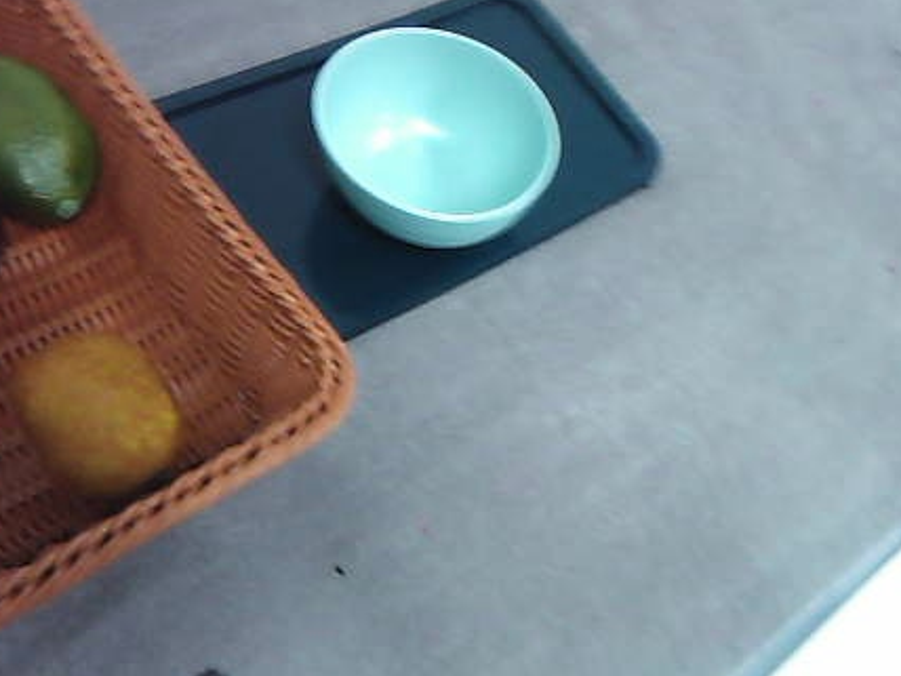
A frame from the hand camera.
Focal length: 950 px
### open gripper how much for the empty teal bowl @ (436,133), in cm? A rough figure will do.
12 centimetres

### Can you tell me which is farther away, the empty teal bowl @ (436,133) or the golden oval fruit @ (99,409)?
The empty teal bowl

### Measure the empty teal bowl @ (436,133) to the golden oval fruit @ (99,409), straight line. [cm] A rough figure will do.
25 centimetres

